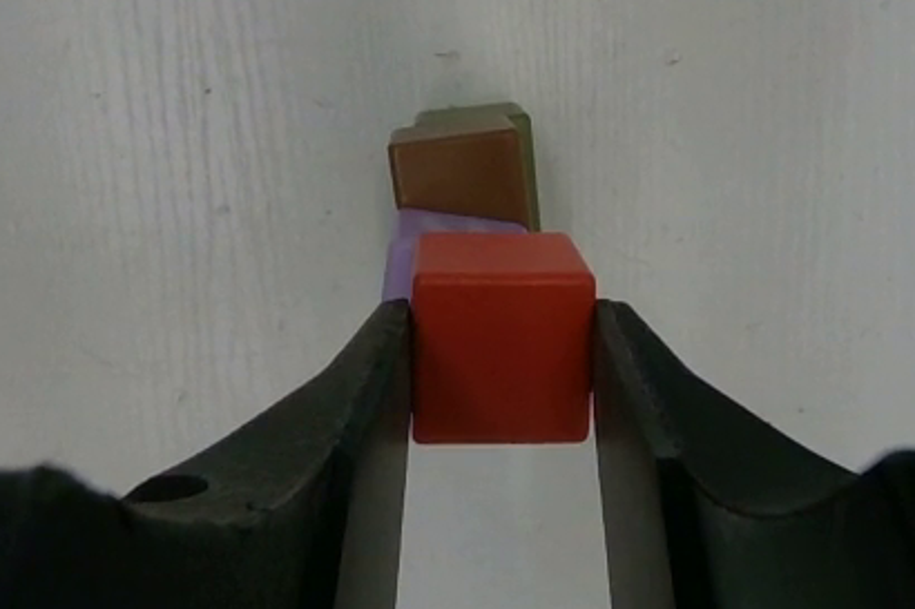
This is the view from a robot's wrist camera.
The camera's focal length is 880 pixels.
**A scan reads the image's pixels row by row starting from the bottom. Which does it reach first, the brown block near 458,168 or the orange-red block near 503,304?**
the orange-red block

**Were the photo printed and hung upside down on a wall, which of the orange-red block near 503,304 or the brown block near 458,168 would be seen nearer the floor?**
the brown block

